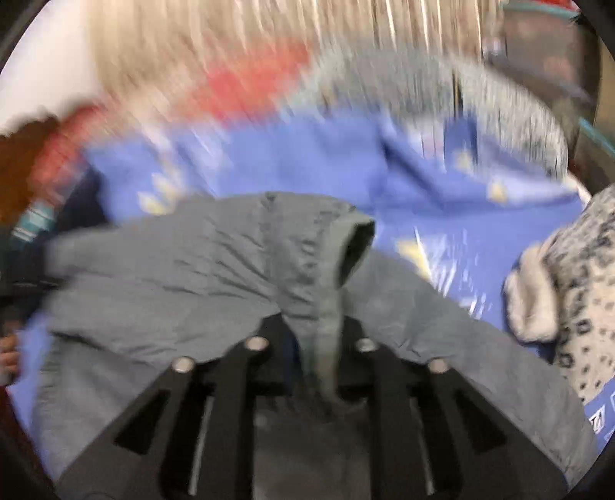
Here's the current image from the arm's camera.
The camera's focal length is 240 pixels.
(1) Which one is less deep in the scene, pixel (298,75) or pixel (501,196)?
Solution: pixel (501,196)
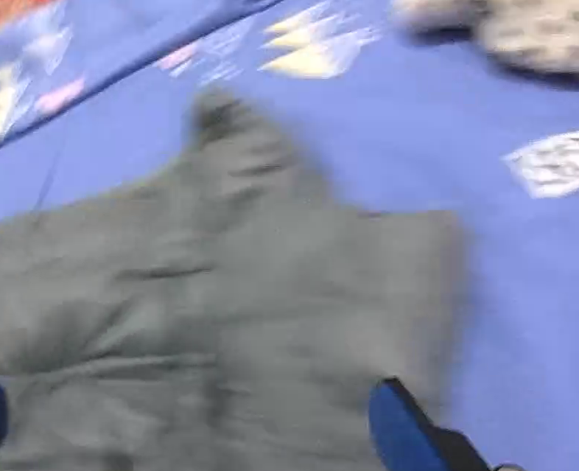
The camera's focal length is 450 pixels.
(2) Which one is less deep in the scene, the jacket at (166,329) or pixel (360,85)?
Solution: jacket at (166,329)
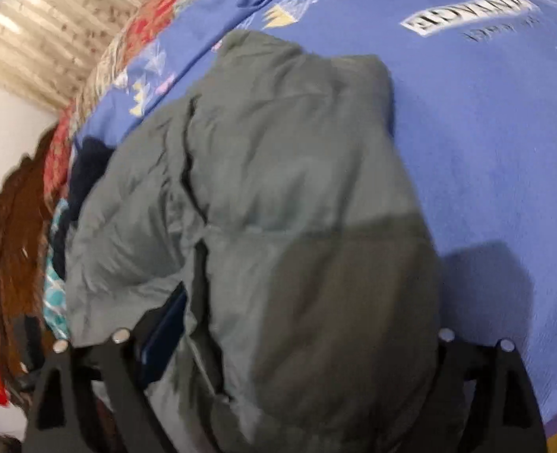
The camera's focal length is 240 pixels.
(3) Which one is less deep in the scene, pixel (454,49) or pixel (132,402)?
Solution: pixel (132,402)
